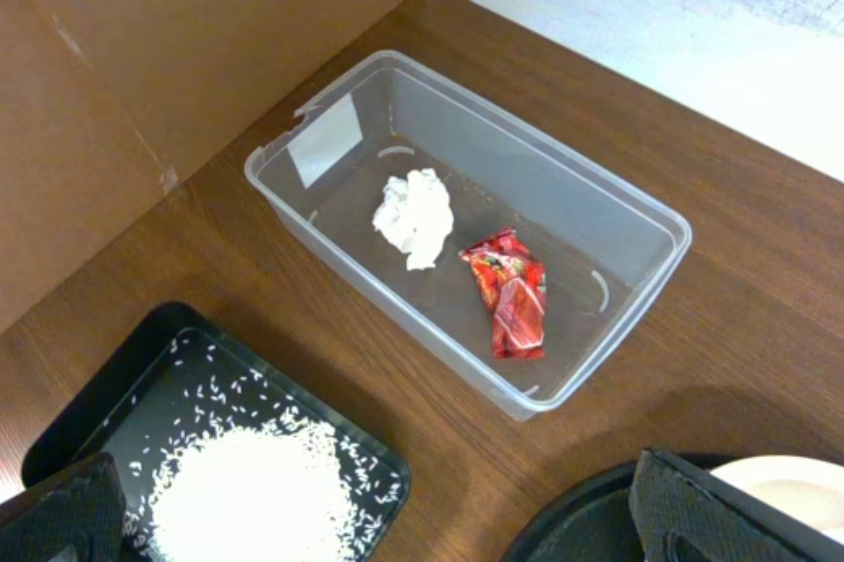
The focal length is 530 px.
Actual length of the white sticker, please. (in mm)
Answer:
77 millimetres
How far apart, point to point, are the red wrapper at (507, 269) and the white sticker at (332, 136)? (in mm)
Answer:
208 millimetres
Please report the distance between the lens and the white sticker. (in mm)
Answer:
502 millimetres
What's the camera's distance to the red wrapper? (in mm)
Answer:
450 millimetres
